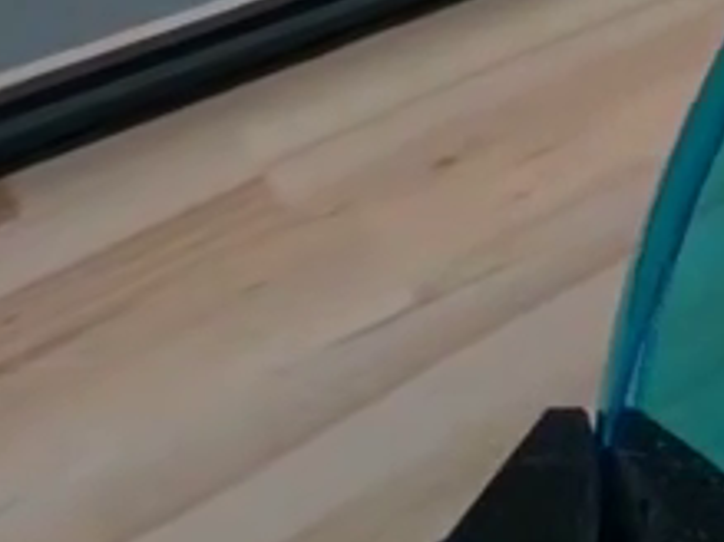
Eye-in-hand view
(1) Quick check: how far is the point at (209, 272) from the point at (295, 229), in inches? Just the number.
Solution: 1.3
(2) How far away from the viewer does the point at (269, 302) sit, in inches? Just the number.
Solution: 14.4
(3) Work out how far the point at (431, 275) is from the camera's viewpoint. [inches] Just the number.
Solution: 14.9
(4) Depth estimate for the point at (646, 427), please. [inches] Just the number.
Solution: 3.9
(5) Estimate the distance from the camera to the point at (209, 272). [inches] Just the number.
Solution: 14.5
